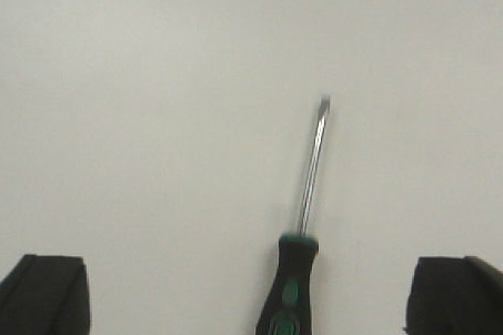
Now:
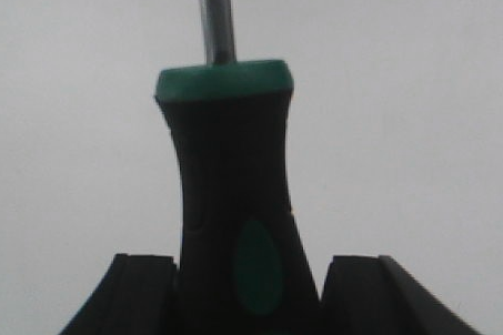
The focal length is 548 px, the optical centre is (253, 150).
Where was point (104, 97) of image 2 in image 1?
[147, 38]
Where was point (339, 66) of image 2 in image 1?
[362, 36]
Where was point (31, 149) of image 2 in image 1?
[76, 76]
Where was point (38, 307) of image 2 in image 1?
[69, 215]
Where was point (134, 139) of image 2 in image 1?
[169, 79]
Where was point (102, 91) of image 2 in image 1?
[145, 33]
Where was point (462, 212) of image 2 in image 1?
[454, 179]
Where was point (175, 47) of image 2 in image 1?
[216, 1]
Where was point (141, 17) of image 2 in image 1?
out of view
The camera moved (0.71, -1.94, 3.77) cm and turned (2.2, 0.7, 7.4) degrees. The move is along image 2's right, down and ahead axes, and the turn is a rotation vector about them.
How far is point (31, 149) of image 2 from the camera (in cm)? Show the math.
Match in image 1: (76, 76)
Lens distortion: small
Without the rotation = (76, 76) rotated by (-2.2, -0.7, -7.4) degrees = (63, 121)
Shift in x = 63 − 31 = 32 px
Pixels from centre = 63 − 253 = -190 px
Depth = (focal length × move right − pixels from centre × move ahead) / shift = (548 × 0.71 − (-190) × 3.77) / 32 = (389.08 − (-716.3)) / 32 = 1105.38 / 32 = 34.5 cm
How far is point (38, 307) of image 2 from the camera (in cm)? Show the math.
Match in image 1: (69, 215)
Lens distortion: small
Without the rotation = (69, 215) rotated by (-2.2, -0.7, -7.4) degrees = (72, 261)
Shift in y = 261 − 307 = -46 px
Pixels from centre = 261 − 150 = 111 px
Depth = (focal length × move down − pixels from centre × move ahead) / shift = (548 × (-1.94) − 111 × 3.77) / (-46) = (-1063.12 − 418.47) / (-46) = -1481.59 / (-46) = 32.2 cm
